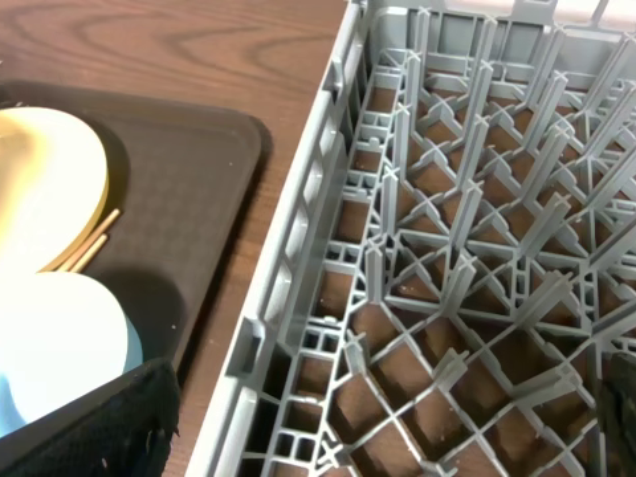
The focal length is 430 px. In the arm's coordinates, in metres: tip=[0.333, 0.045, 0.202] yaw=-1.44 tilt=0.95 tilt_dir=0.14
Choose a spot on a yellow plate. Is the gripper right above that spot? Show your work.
Yellow plate: at (33, 154)
Where the gripper would land: (384, 450)
Offset right in the picture ≈ -0.312 m
Offset up in the picture ≈ 0.232 m
Picture right, in the arm's axes = (cos(yaw), sin(yaw)) = (cos(-1.44), sin(-1.44)) = (0.130, -0.991)
Picture up, in the arm's axes = (-sin(yaw), cos(yaw)) = (0.991, 0.130)
Move = offset right · picture right + offset up · picture up = -0.312 · (0.130, -0.991) + 0.232 · (0.991, 0.130) = (0.189, 0.339) m
Goal = tip + move = (0.333, 0.045) + (0.189, 0.339) = (0.522, 0.384) m
Length of the move = √(0.189² + 0.339²) = 0.388 m
Lined up (within 0.02 m)? 0.388 ≥ 0.02, so no
